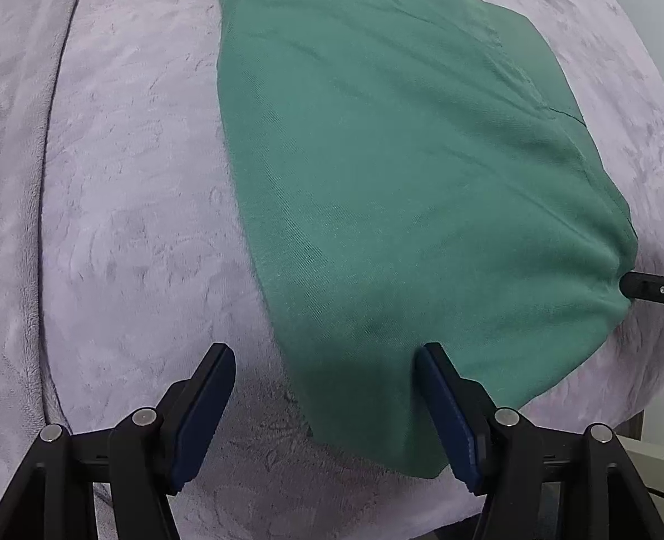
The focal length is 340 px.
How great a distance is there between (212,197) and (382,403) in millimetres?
126

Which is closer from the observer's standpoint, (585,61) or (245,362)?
(245,362)

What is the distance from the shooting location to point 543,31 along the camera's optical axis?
0.793 feet

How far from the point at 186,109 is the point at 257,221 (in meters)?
0.100

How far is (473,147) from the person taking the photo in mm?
152

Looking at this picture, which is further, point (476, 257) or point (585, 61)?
point (585, 61)

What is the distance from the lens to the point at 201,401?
0.284 ft

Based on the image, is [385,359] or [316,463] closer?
[385,359]

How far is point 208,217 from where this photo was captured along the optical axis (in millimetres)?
163

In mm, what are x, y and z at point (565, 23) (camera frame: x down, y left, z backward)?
(-292, -284, -259)

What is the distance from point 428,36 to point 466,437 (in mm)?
196

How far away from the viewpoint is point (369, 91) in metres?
0.142

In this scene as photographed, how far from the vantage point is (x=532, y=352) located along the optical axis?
14.5cm

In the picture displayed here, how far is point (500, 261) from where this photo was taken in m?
0.141

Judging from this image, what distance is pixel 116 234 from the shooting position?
157 mm

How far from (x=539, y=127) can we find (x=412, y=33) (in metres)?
0.092

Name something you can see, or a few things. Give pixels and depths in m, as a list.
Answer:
- folded green garment [406, 169]: 0.139 m
- lilac plush bed [44, 158]: 0.155 m

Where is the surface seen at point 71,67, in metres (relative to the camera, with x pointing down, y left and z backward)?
(-0.148, 0.191, -0.164)
